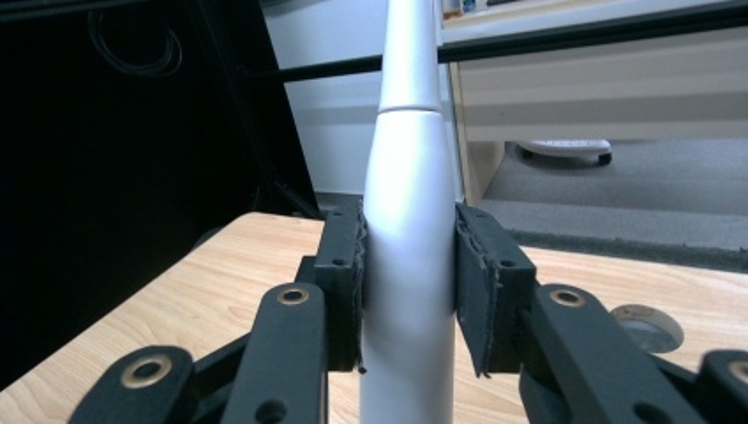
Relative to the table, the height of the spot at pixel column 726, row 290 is 0.0 cm.
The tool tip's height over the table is 20.1 cm.
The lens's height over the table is 26.4 cm.
